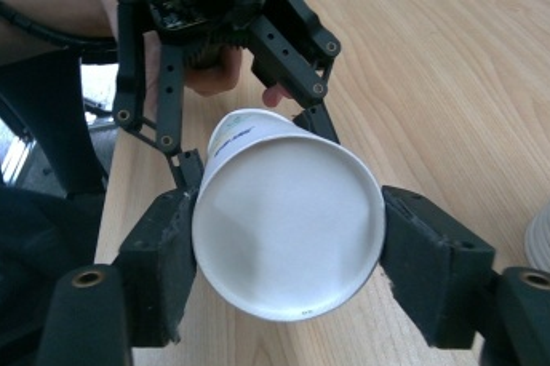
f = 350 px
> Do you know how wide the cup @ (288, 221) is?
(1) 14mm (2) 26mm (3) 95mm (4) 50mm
(4)
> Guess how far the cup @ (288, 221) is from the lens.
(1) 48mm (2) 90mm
(2)
